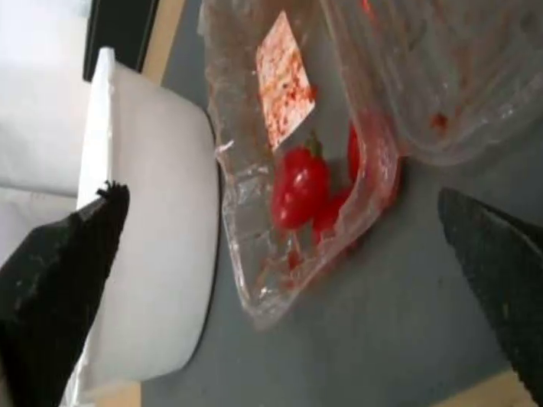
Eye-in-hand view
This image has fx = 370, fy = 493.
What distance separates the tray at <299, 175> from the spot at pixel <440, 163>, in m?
That's roughly 0.054 m.
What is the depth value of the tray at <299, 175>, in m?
About 0.161 m.
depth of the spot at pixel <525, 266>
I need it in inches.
Its depth is about 3.5 in.
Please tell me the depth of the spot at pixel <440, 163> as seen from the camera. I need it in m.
The spot at pixel <440, 163> sits about 0.137 m away.
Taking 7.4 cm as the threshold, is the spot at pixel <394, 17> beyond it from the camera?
Yes.
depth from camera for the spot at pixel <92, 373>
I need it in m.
That's 0.253 m.
